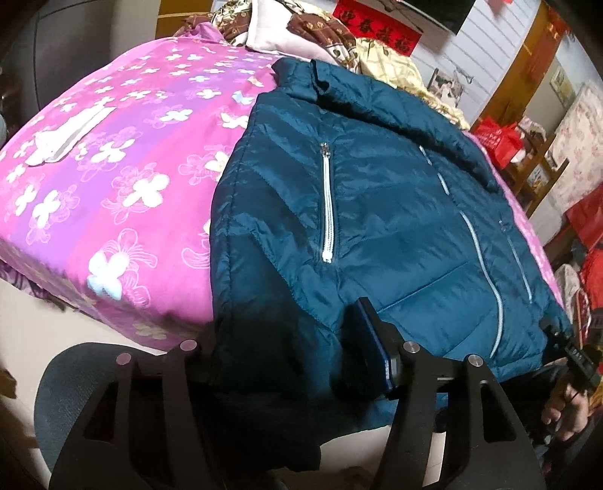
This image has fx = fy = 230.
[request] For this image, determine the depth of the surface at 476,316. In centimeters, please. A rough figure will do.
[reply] Roughly 15 centimeters
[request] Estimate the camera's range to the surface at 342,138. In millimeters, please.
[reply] Roughly 247 millimeters
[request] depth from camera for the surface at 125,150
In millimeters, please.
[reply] Roughly 169 millimeters
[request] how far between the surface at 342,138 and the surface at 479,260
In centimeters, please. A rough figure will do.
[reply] Roughly 20 centimeters
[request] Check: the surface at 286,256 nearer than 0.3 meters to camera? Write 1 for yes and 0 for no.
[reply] 1
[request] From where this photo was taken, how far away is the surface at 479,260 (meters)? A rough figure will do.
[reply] Roughly 0.19 meters
